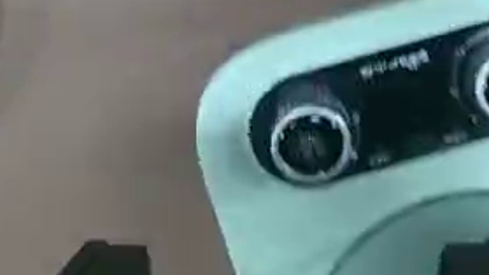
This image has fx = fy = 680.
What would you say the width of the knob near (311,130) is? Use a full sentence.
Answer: A grasp on the knob near (311,130) requires a jaw opening of about 3.3cm.
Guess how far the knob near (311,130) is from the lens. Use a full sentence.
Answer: The knob near (311,130) is at a depth of 27.2cm.
